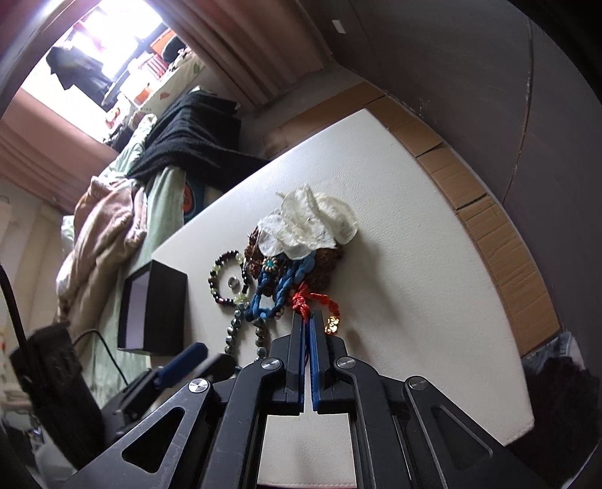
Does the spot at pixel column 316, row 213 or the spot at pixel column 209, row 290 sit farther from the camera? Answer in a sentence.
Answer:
The more distant is the spot at pixel column 209, row 290.
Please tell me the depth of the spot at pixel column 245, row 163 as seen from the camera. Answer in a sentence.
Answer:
I'd say 783 mm.
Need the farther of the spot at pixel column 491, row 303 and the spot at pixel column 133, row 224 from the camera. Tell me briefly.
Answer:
The spot at pixel column 133, row 224.
